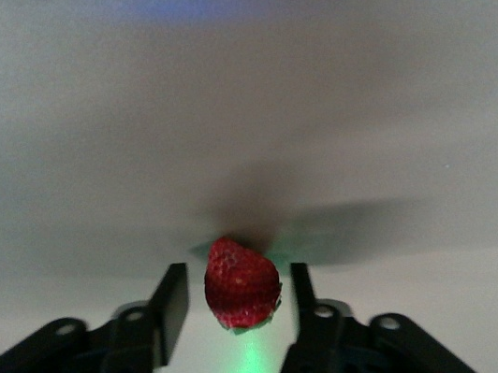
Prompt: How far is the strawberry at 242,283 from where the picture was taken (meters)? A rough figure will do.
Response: The camera is separated from the strawberry at 242,283 by 0.13 meters.

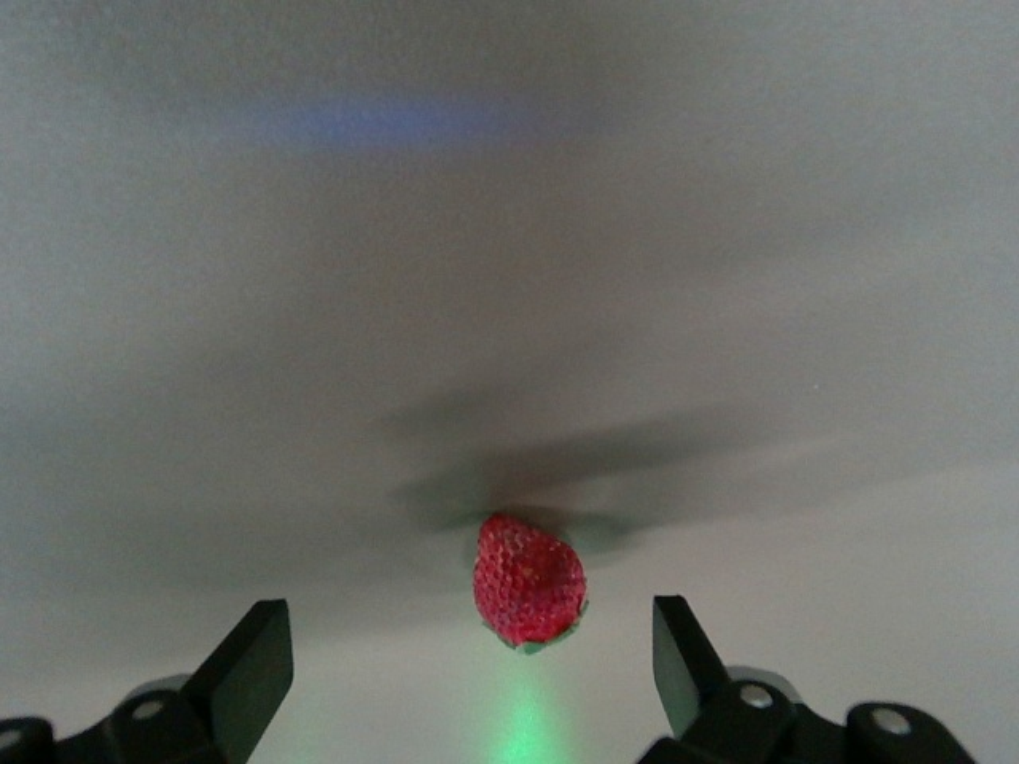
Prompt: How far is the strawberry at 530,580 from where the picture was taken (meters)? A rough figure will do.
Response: The camera is separated from the strawberry at 530,580 by 0.16 meters.

